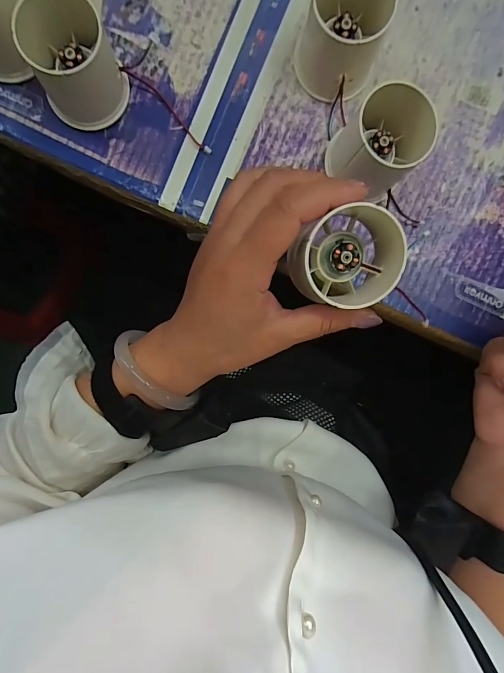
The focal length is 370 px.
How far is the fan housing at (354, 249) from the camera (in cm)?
20.1
